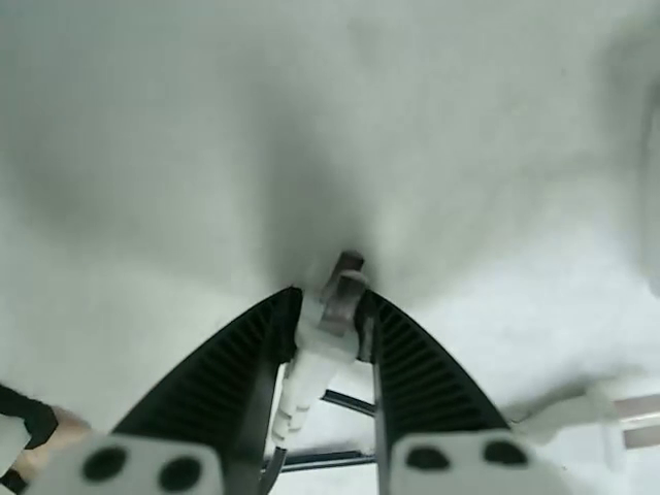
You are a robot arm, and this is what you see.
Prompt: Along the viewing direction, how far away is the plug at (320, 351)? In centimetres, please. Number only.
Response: 11.2

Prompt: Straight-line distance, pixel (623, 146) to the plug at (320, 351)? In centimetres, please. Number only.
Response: 8.3

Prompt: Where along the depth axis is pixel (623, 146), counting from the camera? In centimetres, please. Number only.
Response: 10.4

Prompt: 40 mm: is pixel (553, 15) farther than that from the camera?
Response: Yep

